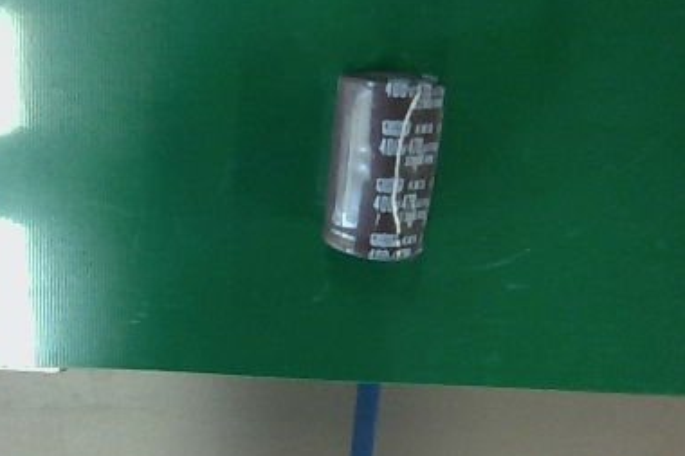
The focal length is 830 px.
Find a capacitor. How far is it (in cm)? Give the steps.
Location: (386, 123)
Opposite edges: (373, 260), (393, 73)
Size in pixels = √((393 − 373)² + (260 − 73)²) = 188 px
True size ≈ 5.6 cm
Depth = focal length × true size / size in pixels = 830 × 5.6 / 188 = 24.7 cm
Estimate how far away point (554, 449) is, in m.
0.368
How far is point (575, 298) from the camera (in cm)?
27.4
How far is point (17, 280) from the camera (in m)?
0.269
